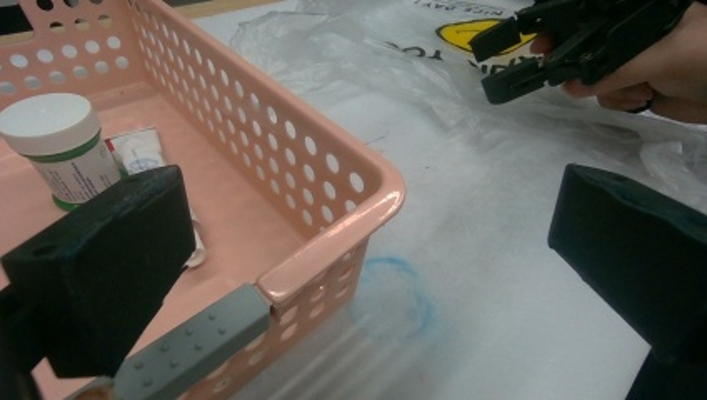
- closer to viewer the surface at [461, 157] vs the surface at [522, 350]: the surface at [522, 350]
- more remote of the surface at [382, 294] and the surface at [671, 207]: the surface at [382, 294]
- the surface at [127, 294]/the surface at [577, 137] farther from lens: the surface at [577, 137]
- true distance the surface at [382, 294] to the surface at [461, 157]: 5.3 inches
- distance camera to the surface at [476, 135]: 11.6 inches
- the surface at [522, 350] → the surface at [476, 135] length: 6.9 inches
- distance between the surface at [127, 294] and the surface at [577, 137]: 13.4 inches
